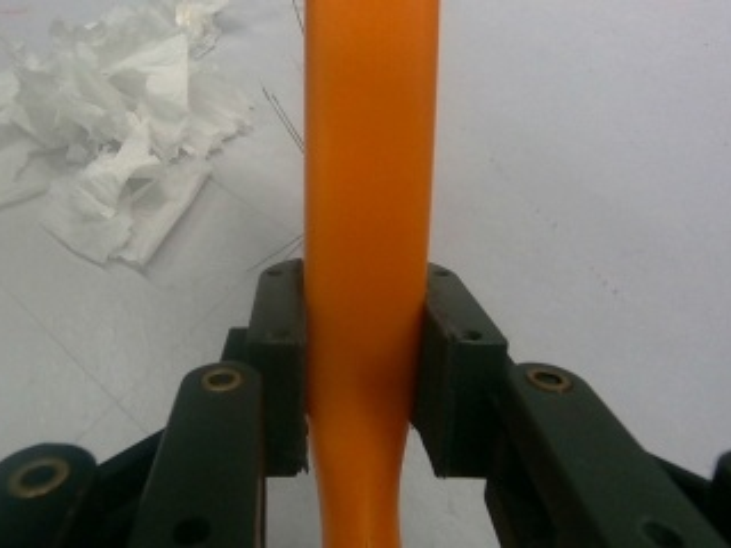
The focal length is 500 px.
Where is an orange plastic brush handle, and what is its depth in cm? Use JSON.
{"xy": [368, 172], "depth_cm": 8.1}
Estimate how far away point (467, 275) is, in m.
0.19
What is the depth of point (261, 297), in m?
0.09
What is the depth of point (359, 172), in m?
0.08
